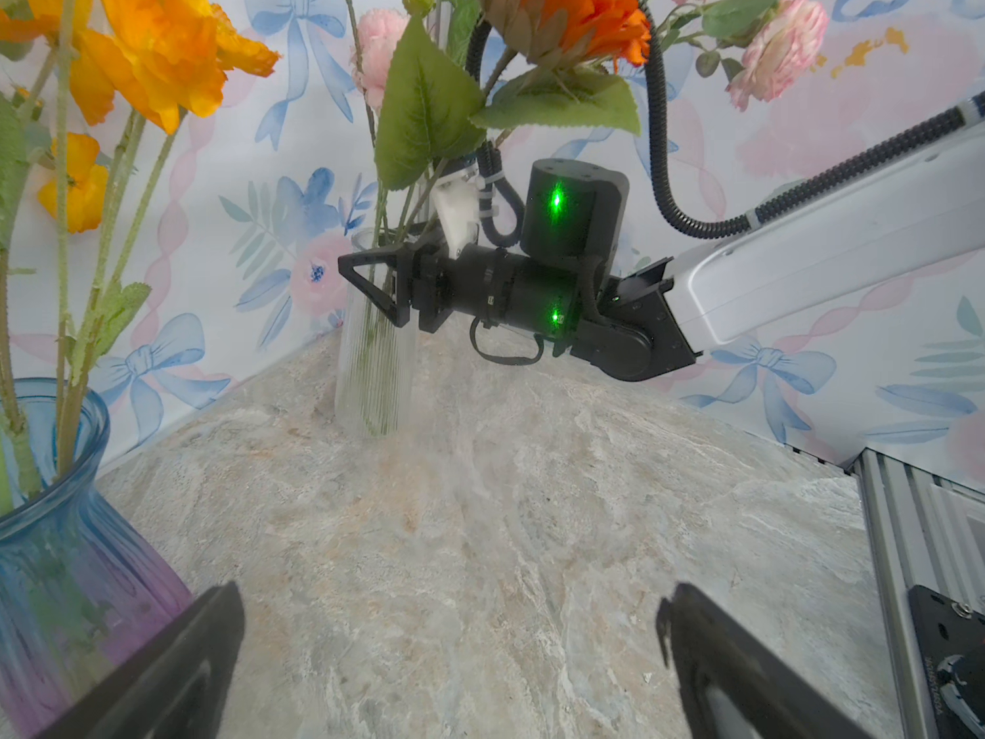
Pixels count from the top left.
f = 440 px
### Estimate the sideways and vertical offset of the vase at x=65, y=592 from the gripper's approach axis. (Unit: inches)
left 8.2 and down 5.0

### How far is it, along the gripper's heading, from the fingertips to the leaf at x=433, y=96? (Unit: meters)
0.229

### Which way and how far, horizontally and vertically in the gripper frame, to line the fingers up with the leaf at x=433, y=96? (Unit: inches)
left 0.3 and up 3.9

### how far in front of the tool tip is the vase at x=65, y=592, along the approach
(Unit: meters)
0.102

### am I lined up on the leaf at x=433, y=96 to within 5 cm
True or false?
False.

